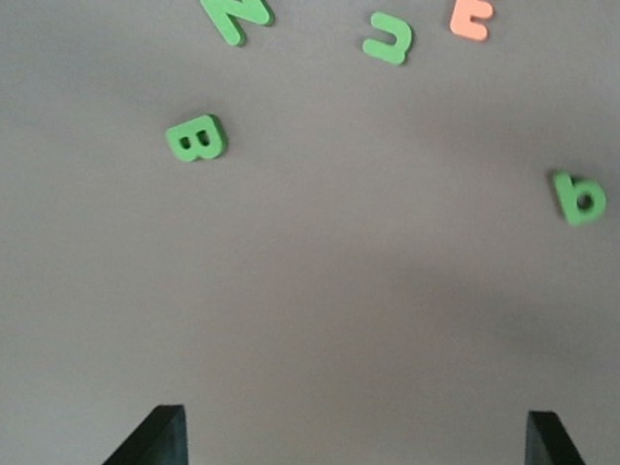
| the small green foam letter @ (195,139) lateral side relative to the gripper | Left |
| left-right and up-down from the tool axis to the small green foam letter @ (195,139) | 11.0 cm left and 9.4 cm up |
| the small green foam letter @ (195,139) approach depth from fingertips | 19.4 cm |
